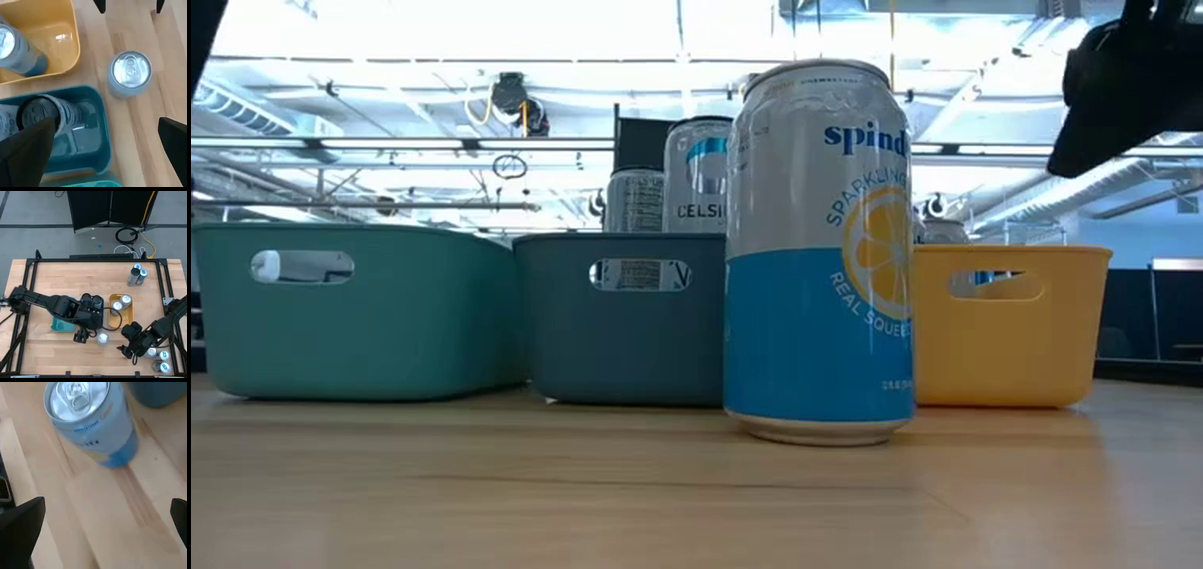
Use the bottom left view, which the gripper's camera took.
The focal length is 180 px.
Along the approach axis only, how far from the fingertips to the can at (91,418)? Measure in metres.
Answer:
0.036
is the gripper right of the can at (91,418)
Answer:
Yes
